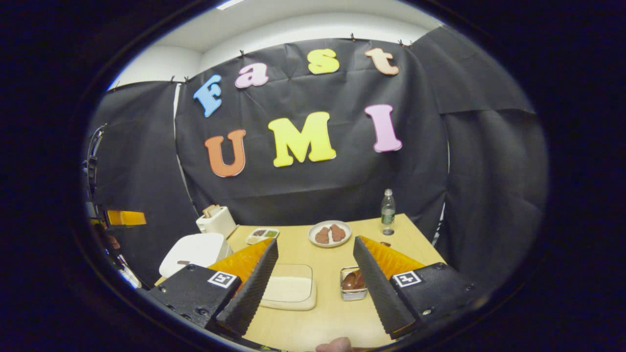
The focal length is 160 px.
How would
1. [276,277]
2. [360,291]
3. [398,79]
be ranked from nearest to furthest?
[360,291]
[276,277]
[398,79]

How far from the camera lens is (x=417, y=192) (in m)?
0.824

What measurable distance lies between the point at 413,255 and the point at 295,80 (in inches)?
45.83

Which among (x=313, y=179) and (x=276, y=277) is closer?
(x=276, y=277)

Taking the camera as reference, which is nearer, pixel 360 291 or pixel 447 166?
pixel 360 291

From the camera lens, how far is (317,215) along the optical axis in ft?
2.950

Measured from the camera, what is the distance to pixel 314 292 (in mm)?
344

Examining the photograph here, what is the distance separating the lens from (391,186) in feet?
2.747

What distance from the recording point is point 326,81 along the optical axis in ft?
2.544

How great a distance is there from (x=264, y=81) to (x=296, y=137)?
487mm

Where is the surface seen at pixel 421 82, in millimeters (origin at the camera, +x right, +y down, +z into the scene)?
(732, -739, 671)

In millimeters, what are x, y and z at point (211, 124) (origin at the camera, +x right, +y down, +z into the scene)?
(-670, -400, 813)

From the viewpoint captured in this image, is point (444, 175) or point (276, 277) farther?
point (444, 175)

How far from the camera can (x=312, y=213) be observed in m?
0.898

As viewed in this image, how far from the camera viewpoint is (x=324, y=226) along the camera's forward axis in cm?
75.9

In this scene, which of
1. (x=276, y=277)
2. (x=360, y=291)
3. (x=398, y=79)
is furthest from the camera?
(x=398, y=79)

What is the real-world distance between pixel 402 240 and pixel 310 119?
832 mm

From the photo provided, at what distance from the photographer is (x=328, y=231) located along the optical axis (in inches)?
27.91

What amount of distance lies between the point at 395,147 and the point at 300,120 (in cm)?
57.2

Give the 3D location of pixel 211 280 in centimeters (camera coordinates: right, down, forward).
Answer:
(-5.7, 6.4, 5.4)

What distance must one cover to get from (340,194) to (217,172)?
77.4 centimetres

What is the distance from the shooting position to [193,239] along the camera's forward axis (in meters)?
0.437

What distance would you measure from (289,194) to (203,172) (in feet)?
1.976
